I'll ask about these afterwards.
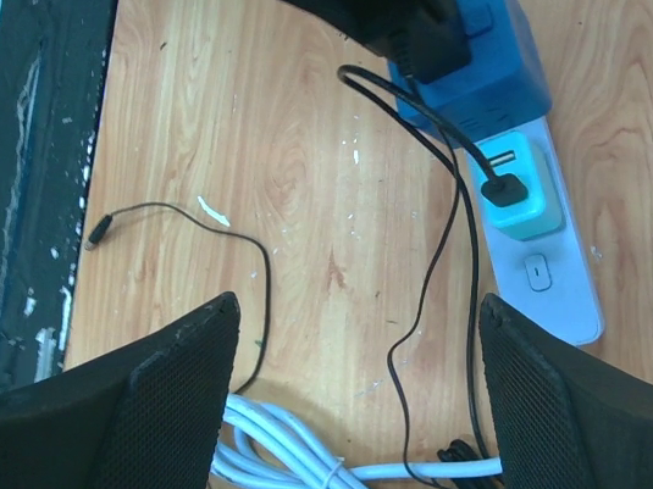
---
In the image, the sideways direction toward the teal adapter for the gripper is right.
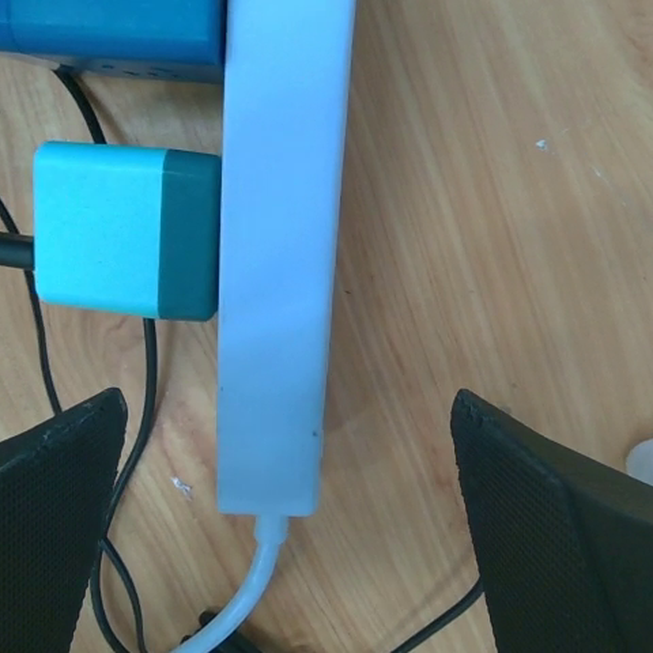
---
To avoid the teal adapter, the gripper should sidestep right.
